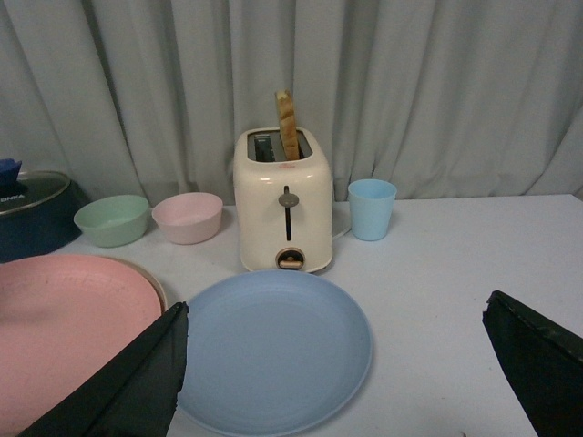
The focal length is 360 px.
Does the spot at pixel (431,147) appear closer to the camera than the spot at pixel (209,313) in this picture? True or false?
False.
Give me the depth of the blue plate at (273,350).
~40.7cm.
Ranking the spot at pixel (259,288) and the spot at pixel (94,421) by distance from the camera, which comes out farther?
The spot at pixel (259,288).
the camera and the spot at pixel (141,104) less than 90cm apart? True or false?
True.
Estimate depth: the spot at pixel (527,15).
~53.7cm.
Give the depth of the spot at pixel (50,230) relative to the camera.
~58.3cm.
